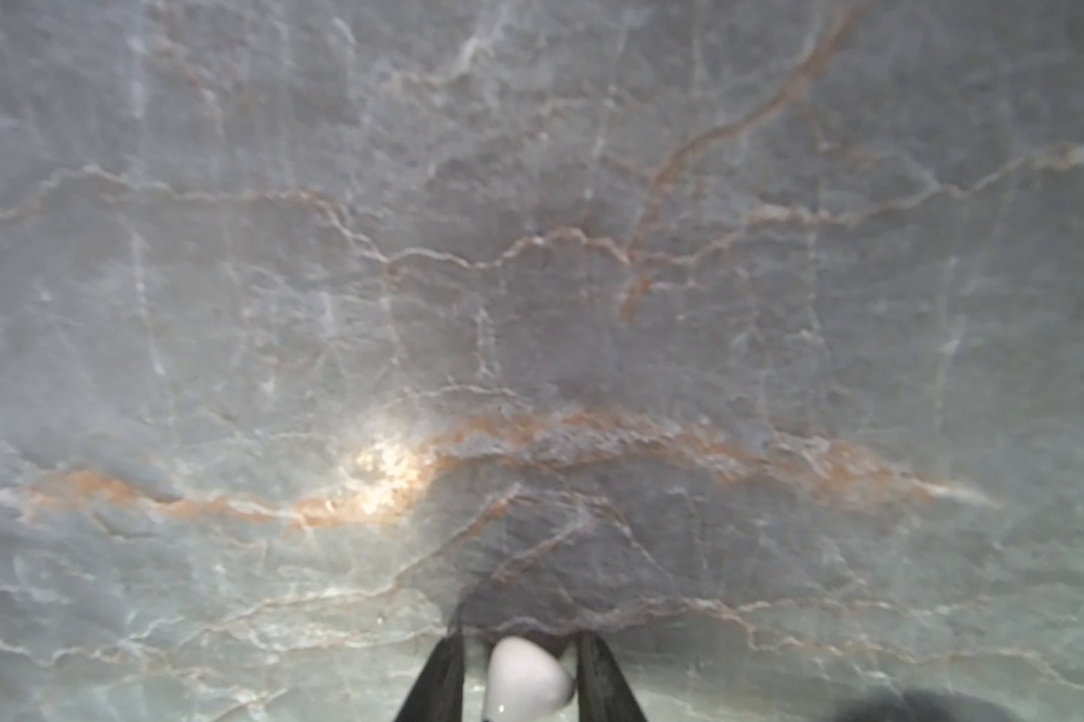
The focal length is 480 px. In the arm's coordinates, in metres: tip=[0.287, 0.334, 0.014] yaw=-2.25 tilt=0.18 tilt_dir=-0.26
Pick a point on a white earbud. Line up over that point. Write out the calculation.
White earbud: at (523, 684)
Spot straight below the gripper: (514, 664)
Error right in the image ≈ 0.002 m
Error up in the image ≈ -0.001 m
Image right, in the arm's axes = (cos(yaw), sin(yaw)) = (cos(-2.25), sin(-2.25)) = (-0.628, -0.778)
Image up, in the arm's axes = (-sin(yaw), cos(yaw)) = (0.778, -0.628)
Move = error right × image right + error up × image up = 0.002 × (-0.628, -0.778) + (-0.001) × (0.778, -0.628) = (-0.002, -0.001) m
New position = tip + move = (0.287, 0.334) + (-0.002, -0.001) = (0.285, 0.333) m
Distance to move = √((-0.002)² + (-0.001)²) = 0.002 m
Lined up to begin with (within 0.02 m)? 0.002 < 0.02, so yes
